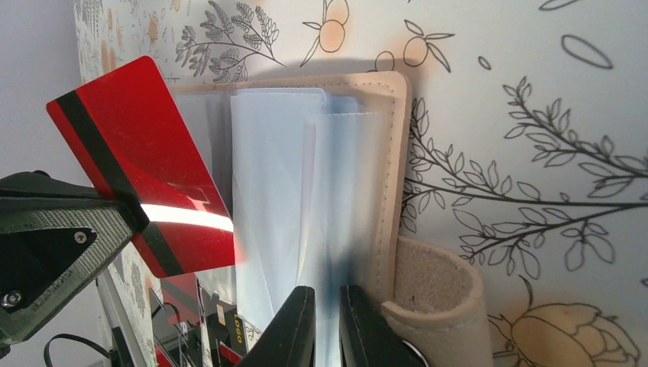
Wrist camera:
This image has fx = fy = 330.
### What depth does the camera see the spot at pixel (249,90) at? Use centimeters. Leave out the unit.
11.4

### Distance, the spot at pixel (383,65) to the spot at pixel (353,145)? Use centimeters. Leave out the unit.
2.2

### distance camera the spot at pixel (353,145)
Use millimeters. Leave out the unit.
85

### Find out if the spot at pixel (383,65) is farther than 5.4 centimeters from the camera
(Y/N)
Y

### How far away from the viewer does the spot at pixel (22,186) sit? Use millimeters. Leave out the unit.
150

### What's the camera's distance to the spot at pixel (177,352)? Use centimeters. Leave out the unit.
26.4

